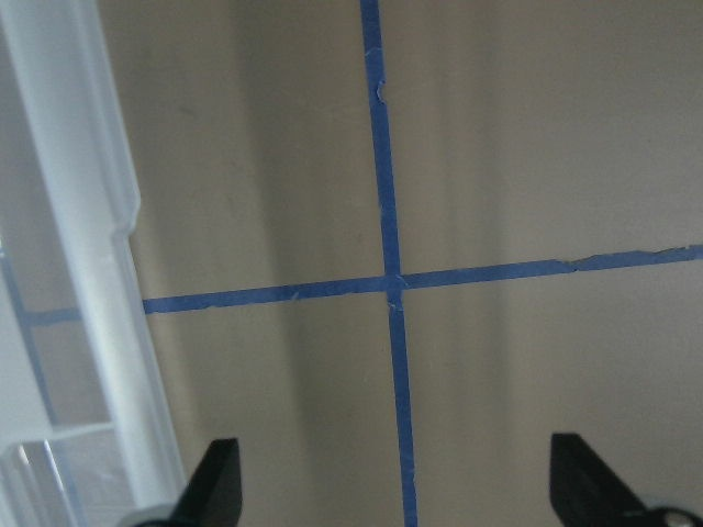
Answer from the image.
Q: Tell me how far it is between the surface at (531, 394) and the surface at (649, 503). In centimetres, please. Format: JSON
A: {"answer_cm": 13.4}
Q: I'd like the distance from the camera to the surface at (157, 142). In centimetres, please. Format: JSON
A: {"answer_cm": 29.2}
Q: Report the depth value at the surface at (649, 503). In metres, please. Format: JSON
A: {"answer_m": 0.374}
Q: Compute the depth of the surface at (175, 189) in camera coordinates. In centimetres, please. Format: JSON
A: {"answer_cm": 30.0}
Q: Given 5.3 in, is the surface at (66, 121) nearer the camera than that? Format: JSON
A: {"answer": false}
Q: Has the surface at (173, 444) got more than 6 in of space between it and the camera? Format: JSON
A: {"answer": true}
